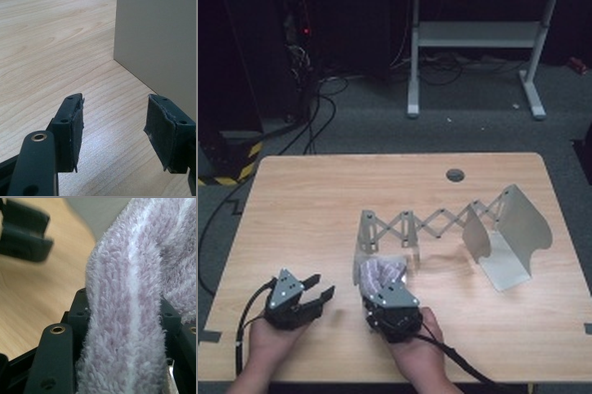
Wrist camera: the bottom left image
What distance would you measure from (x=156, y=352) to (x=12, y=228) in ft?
0.409

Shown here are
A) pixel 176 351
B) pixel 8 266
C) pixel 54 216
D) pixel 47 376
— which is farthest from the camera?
pixel 54 216

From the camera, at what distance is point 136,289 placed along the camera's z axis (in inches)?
2.99

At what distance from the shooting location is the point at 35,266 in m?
0.206

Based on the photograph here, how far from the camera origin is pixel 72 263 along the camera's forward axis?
210mm

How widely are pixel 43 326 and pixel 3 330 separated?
0.034 metres

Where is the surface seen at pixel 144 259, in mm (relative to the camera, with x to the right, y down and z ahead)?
(22, -17, 83)

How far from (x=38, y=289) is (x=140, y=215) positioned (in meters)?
0.132

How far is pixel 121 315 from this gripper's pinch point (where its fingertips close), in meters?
0.040

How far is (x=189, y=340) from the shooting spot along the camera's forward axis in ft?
0.210

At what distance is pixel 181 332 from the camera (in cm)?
7.0

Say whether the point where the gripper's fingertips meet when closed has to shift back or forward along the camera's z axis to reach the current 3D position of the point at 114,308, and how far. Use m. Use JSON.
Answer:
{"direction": "back", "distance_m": 0.038}

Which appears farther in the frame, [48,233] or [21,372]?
[48,233]

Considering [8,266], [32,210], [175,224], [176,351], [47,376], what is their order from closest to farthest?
1. [47,376]
2. [176,351]
3. [175,224]
4. [32,210]
5. [8,266]

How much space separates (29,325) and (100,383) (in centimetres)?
11.6

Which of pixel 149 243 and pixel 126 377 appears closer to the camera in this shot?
pixel 126 377

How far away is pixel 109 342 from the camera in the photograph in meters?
0.068

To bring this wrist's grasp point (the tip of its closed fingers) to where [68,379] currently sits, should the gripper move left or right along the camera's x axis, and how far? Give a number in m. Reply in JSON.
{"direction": "left", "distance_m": 0.019}

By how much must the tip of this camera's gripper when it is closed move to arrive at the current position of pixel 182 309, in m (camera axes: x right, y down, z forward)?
(0.037, 0.001, -0.011)

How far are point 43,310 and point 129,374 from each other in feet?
0.413

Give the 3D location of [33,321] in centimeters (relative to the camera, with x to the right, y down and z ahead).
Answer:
(-5.9, 2.3, 16.2)

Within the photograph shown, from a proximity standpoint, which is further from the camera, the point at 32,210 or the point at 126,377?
the point at 32,210

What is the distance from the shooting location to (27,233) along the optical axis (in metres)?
0.132

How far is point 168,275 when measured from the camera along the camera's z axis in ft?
0.360

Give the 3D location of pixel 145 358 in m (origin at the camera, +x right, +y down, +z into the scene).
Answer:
(0.018, 0.023, 0.065)

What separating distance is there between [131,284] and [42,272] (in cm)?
14.8

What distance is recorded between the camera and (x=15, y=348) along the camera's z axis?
0.147 meters
